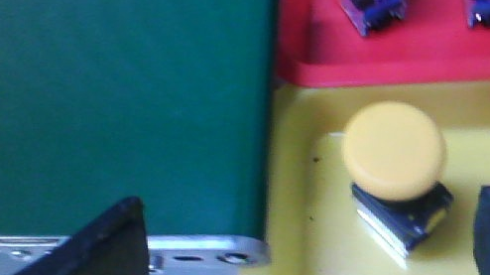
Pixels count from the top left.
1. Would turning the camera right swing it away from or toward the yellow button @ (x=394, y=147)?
toward
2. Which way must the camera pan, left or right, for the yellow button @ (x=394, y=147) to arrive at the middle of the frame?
right
